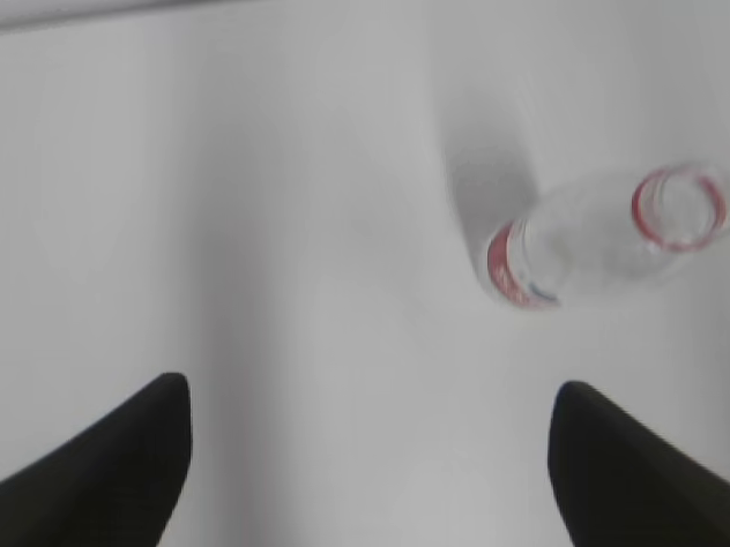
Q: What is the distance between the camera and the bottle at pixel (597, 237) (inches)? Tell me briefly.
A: That's 10.0 inches.
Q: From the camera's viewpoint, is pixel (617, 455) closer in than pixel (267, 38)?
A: Yes
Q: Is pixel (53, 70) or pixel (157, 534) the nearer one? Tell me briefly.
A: pixel (157, 534)
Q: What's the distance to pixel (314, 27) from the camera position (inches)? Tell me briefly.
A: About 18.3 inches from the camera.
